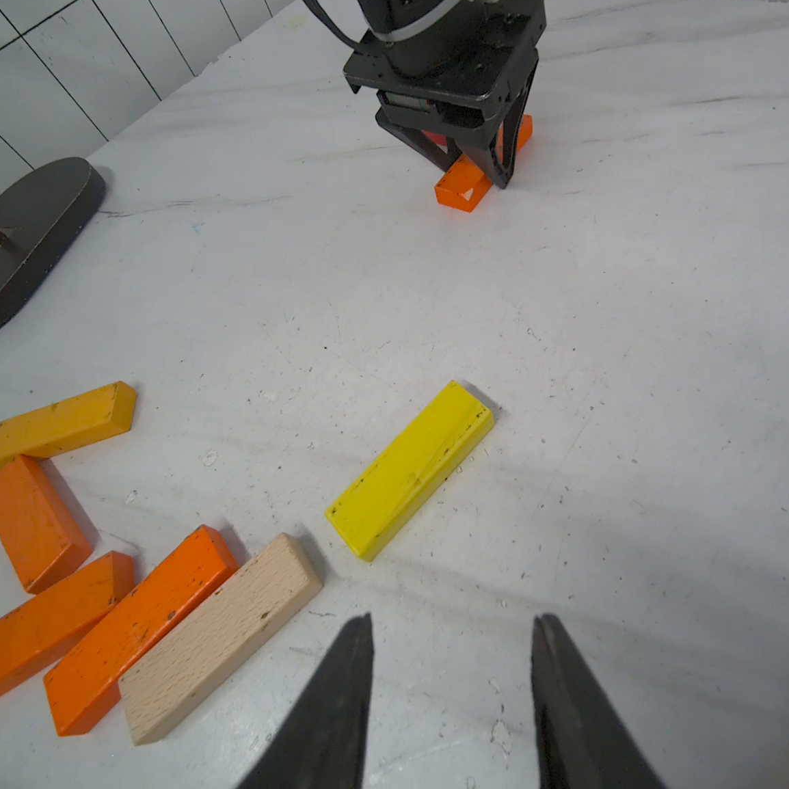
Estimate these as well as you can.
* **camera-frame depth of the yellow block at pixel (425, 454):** 22.3cm.
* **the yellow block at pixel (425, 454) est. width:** 3.0cm.
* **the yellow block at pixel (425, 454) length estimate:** 8.8cm.
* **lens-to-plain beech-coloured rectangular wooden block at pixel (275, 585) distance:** 20.7cm.
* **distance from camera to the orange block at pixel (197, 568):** 21.9cm.
